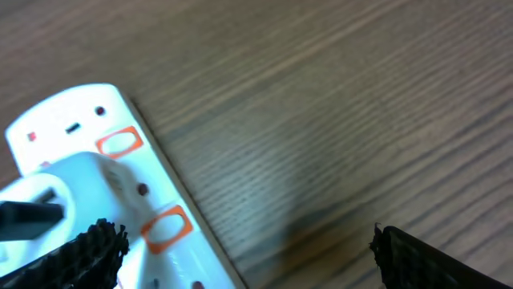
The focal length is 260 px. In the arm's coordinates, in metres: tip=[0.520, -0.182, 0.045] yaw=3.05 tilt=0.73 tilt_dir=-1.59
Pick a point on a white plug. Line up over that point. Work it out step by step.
White plug: at (65, 189)
Going straight down, the gripper lands at: (260, 234)
Error right in the image ≈ -0.072 m
Error up in the image ≈ 0.017 m
Image right, in the arm's axes = (cos(yaw), sin(yaw)) = (cos(3.05), sin(3.05)) = (-0.996, 0.091)
Image up, in the arm's axes = (-sin(yaw), cos(yaw)) = (-0.091, -0.996)
Move = error right × image right + error up × image up = -0.072 × (-0.996, 0.091) + 0.017 × (-0.091, -0.996) = (0.070, -0.023) m
Target = tip + move = (0.520, -0.182) + (0.070, -0.023) = (0.590, -0.205) m
Distance to move = √(0.070² + (-0.023)²) = 0.074 m
Lined up before the move (within 0.02 m)? 0.074 ≥ 0.02, so no
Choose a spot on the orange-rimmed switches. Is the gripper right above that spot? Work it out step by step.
Orange-rimmed switches: at (163, 227)
Going straight down, the gripper lands at: (260, 234)
Error right in the image ≈ -0.046 m
Error up in the image ≈ 0.003 m
Image right, in the arm's axes = (cos(yaw), sin(yaw)) = (cos(3.05), sin(3.05)) = (-0.996, 0.091)
Image up, in the arm's axes = (-sin(yaw), cos(yaw)) = (-0.091, -0.996)
Move = error right × image right + error up × image up = -0.046 × (-0.996, 0.091) + 0.003 × (-0.091, -0.996) = (0.046, -0.007) m
Target = tip + move = (0.520, -0.182) + (0.046, -0.007) = (0.566, -0.189) m
Distance to move = √(0.046² + (-0.007)²) = 0.047 m
Lined up (within 0.02 m)? 0.047 ≥ 0.02, so no
